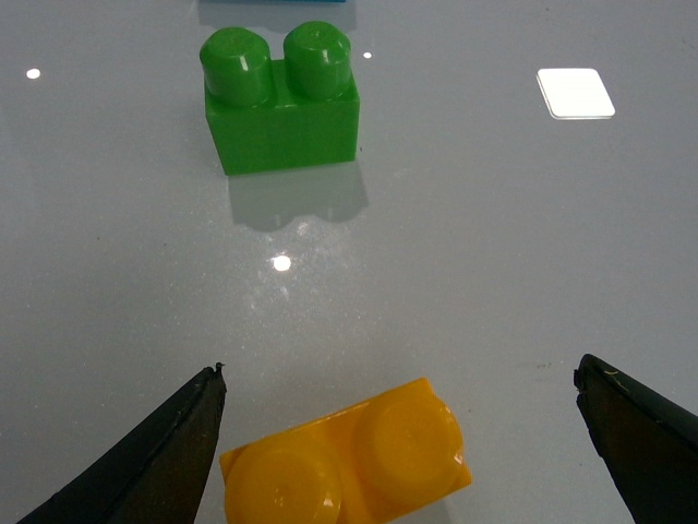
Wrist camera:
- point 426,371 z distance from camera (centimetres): 17.1
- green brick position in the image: 280,97
